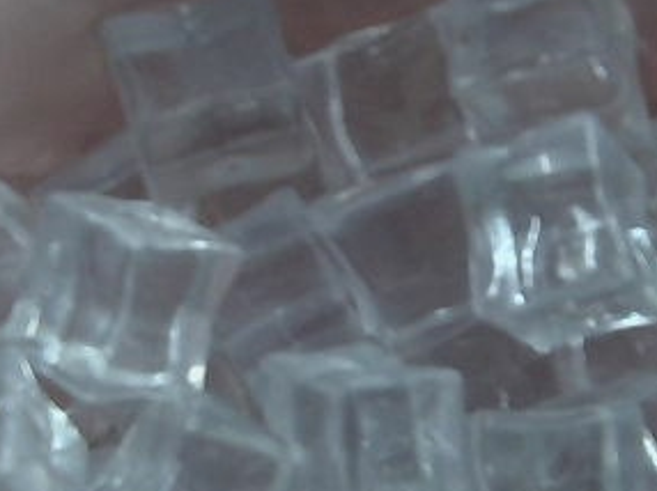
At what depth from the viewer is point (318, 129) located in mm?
147

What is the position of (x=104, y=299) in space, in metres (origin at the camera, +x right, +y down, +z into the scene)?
(-0.030, 0.007, 0.141)

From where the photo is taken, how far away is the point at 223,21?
0.145 m

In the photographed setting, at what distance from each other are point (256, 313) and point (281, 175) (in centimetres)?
1.9

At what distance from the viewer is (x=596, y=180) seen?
0.473 feet

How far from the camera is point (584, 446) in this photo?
0.476 feet

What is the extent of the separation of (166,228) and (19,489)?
0.039m

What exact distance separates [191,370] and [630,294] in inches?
2.35

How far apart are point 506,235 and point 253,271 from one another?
3.4 cm

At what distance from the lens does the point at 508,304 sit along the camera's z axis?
14.3cm

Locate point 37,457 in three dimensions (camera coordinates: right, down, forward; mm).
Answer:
(-38, 28, 138)

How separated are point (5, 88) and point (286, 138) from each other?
3.8 centimetres

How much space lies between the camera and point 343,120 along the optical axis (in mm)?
147

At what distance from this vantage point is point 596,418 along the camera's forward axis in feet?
0.477

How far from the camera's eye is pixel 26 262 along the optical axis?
0.145 metres

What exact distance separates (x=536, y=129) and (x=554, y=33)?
1.3cm

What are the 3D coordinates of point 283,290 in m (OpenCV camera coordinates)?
(-0.006, 0.006, 0.145)

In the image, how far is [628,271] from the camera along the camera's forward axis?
14.3 centimetres
